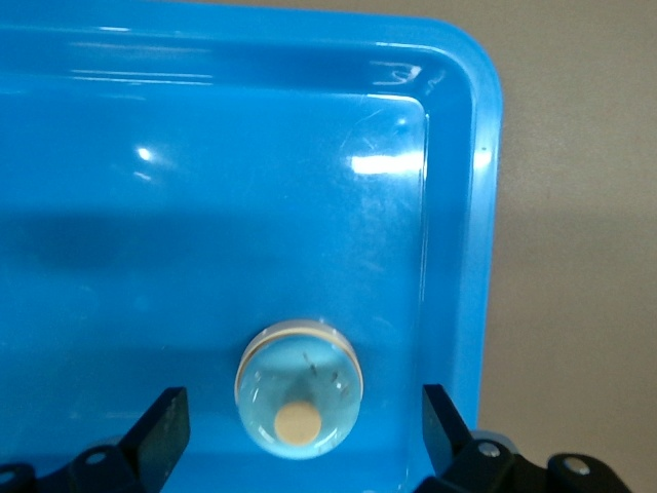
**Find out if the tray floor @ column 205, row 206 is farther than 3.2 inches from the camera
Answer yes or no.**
yes

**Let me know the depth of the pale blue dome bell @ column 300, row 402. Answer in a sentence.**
From the viewpoint of this photo, the pale blue dome bell @ column 300, row 402 is 6.8 inches away.

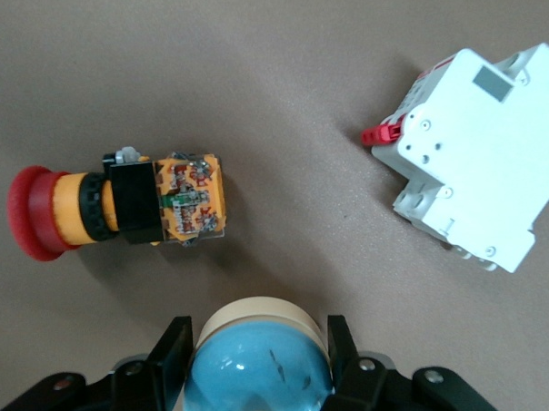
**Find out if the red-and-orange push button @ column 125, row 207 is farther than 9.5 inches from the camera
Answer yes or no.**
no

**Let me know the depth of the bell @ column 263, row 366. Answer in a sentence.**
From the viewpoint of this photo, the bell @ column 263, row 366 is 4.8 inches away.

